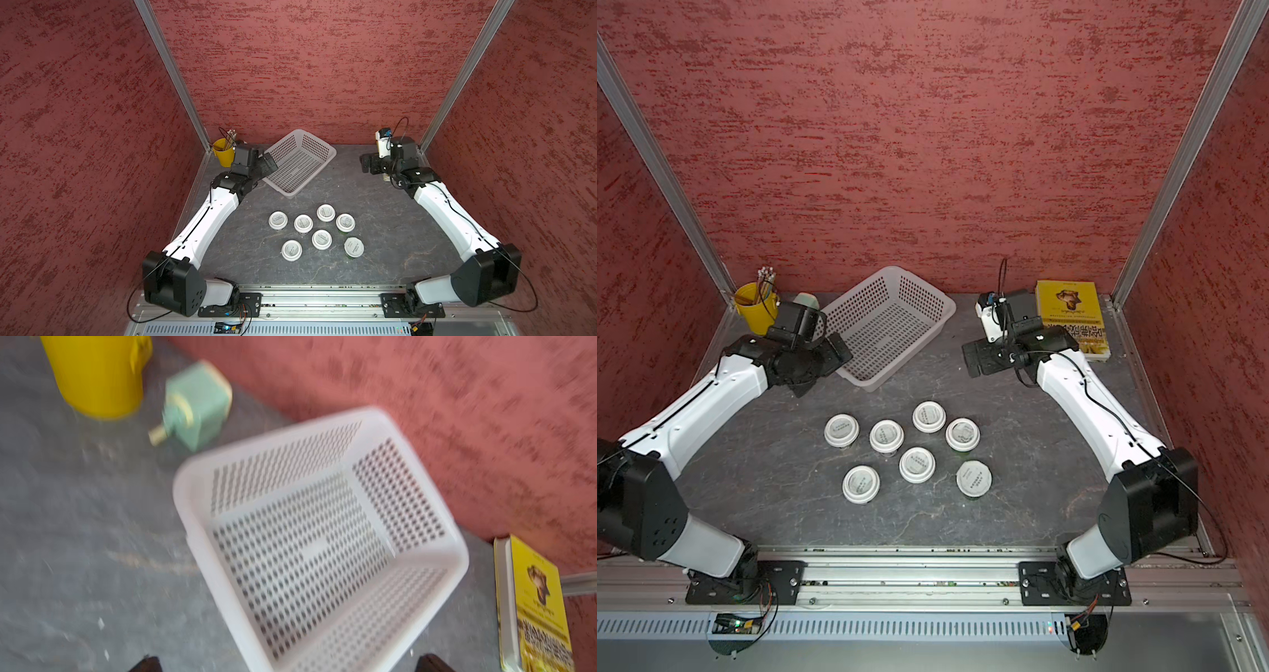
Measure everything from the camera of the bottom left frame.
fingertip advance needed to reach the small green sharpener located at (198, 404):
268 millimeters
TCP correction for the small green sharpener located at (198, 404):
105 millimeters left, 61 millimeters up
